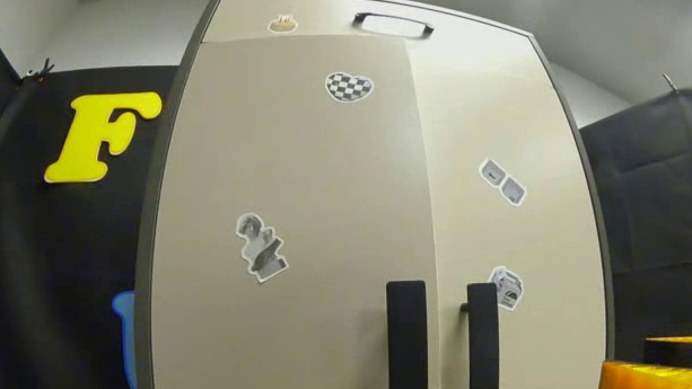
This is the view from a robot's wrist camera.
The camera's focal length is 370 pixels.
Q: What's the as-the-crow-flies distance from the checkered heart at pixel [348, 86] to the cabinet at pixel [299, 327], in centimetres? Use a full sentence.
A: Between the checkered heart at pixel [348, 86] and the cabinet at pixel [299, 327], the distance is 29.6 centimetres.
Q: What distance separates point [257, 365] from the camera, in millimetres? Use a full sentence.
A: Point [257, 365] sits 268 millimetres from the camera.
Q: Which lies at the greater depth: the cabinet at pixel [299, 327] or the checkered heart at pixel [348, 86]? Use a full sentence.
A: Between the cabinet at pixel [299, 327] and the checkered heart at pixel [348, 86], the greater distance from the camera belongs to the checkered heart.
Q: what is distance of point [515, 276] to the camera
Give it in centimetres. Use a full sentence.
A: The camera sees point [515, 276] at a depth of 35.3 centimetres.
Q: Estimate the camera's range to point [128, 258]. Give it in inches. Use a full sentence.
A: From the viewpoint of this photo, point [128, 258] is 30.8 inches away.
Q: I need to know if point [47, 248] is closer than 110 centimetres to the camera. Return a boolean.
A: true
